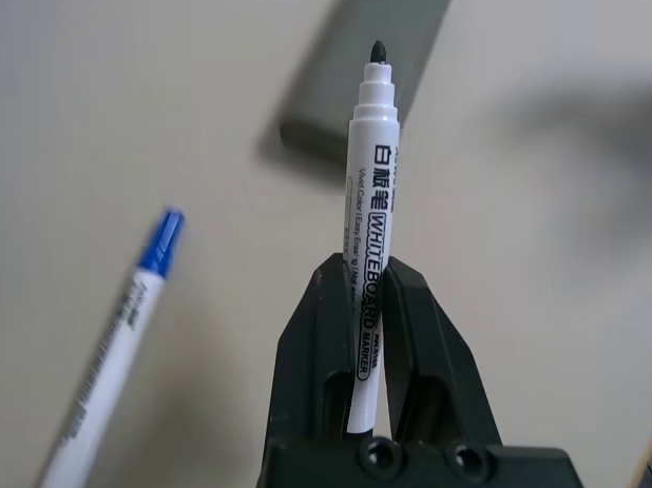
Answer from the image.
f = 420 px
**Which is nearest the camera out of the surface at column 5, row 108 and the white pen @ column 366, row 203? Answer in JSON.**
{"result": "white pen @ column 366, row 203"}

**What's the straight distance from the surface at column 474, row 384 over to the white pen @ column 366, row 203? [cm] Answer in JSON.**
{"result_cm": 5.2}

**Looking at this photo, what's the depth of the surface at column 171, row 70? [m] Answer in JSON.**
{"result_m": 0.240}

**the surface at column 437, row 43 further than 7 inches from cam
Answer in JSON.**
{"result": true}

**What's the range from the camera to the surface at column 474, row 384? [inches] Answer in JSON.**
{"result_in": 3.1}

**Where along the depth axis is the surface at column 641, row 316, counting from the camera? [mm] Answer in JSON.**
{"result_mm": 228}

